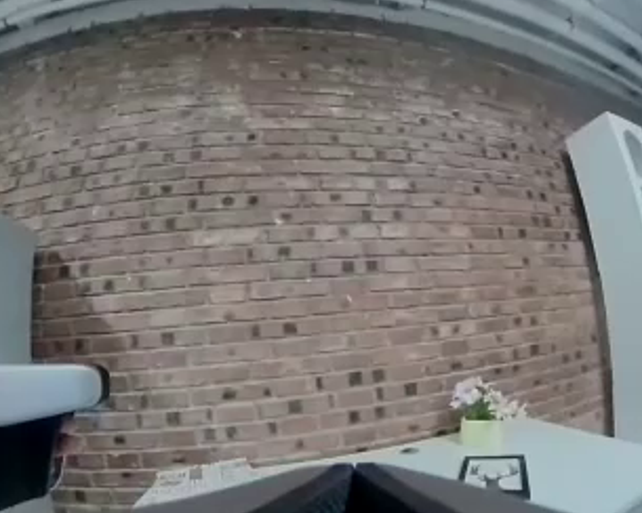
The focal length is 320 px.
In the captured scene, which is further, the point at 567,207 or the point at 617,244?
the point at 567,207

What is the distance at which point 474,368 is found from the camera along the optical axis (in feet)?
3.146

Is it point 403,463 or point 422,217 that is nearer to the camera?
point 403,463

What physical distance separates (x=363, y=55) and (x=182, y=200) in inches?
37.32

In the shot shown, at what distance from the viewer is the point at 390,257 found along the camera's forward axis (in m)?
1.029

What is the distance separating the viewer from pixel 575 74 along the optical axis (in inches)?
61.31

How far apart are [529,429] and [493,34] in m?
1.897

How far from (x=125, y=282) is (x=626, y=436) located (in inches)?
77.14

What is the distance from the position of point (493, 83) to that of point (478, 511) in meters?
1.783

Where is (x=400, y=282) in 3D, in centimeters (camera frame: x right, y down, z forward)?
(26.0, 8.2, 101.0)

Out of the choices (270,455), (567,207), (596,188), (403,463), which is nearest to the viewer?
(403,463)

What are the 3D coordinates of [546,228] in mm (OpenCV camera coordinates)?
(943, -150, 1164)

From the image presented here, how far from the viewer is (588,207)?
1.128m

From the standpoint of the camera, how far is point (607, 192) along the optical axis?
103.5cm

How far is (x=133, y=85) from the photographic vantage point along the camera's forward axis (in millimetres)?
1099

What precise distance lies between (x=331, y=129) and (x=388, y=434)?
1.059m

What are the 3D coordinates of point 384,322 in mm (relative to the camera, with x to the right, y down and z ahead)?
(198, 207, 967)

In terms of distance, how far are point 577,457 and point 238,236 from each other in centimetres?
110.4

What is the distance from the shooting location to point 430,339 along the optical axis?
3.182 feet

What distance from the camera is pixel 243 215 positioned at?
3.300ft

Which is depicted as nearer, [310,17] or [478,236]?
[478,236]

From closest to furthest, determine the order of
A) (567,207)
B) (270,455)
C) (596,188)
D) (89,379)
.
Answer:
(89,379) → (270,455) → (596,188) → (567,207)

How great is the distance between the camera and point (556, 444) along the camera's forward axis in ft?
1.974
